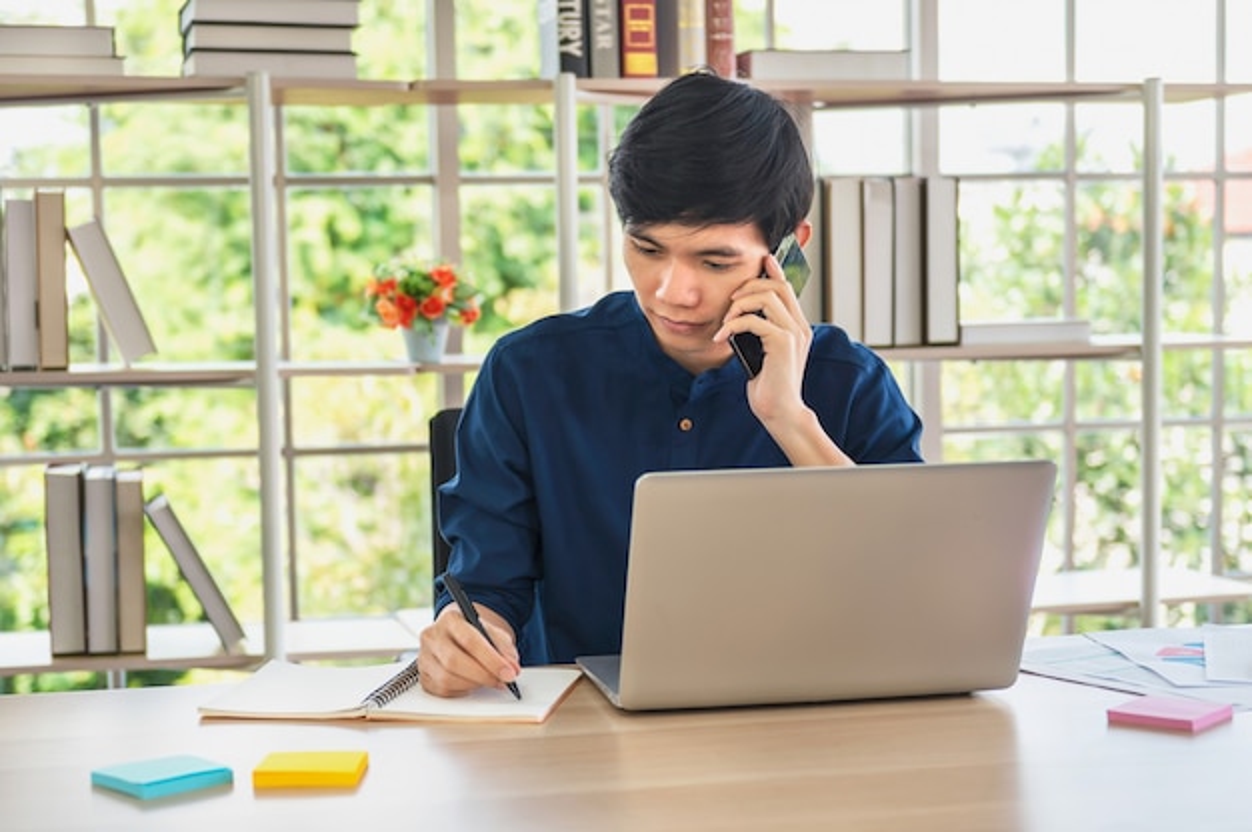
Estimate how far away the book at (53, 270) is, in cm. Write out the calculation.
Endpoints: (50, 192), (53, 370)
Physical size ≈ 30.7 cm
Size in the image = √((53 − 50)² + (370 − 192)²) = 178 px
Focal length ≈ 1690 px
Distance = focal length × physical size ÷ size in the image = 1690 × 30.7 ÷ 178 = 291.5 cm
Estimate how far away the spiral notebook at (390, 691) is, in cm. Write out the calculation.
Endpoints: (223, 691), (567, 694)
Physical size ≈ 31.7 cm
Size in the image = √((567 − 223)² + (694 − 691)²) = 344 px
Distance = focal length × physical size ÷ size in the image = 1690 × 31.7 ÷ 344 = 155.7 cm
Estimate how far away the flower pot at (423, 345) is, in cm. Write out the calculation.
Endpoints: (401, 330), (449, 329)
Physical size ≈ 8.7 cm
Size in the image = √((449 − 401)² + (330 − 329)²) = 48 px
Distance = focal length × physical size ÷ size in the image = 1690 × 8.7 ÷ 48 = 306.3 cm
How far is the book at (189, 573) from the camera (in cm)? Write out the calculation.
Endpoints: (152, 498), (240, 652)
Physical size ≈ 31.4 cm
Size in the image = √((240 − 152)² + (652 − 498)²) = 177 px
Distance = focal length × physical size ÷ size in the image = 1690 × 31.4 ÷ 177 = 299.8 cm
